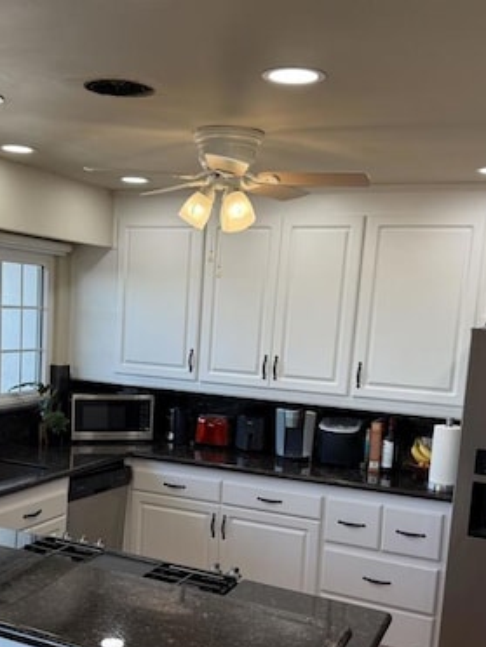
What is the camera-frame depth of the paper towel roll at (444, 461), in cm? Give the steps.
Edge pixels: (447, 423), (440, 491)
Actual size across the line of sight ≈ 31.1 cm
Size in pixels = sqrt((447 - 440)^2 + (491 - 423)^2) = 68 px
Focal length ≈ 770 px
Depth = focal length * actual size / size in pixels = 770 * 31.1 / 68 = 352.2 cm
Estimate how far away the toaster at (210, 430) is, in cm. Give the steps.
Edge pixels: (195, 430), (229, 430)
Actual size across the line of sight ≈ 19.6 cm
Size in pixels = 229 - 195 = 34 px
Depth = focal length * actual size / size in pixels = 770 * 19.6 / 34 = 443.9 cm
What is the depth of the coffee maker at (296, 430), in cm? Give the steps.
Edge pixels: (296, 408), (296, 460)
Actual size across the line of sight ≈ 28.1 cm
Size in pixels = 460 - 408 = 52 px
Depth = focal length * actual size / size in pixels = 770 * 28.1 / 52 = 416.1 cm
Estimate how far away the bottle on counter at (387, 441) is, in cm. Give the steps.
Edge pixels: (391, 417), (387, 471)
Actual size across the line of sight ≈ 27.3 cm
Size in pixels = sqrt((391 - 387)^2 + (471 - 417)^2) = 54 px
Depth = focal length * actual size / size in pixels = 770 * 27.3 / 54 = 389.3 cm
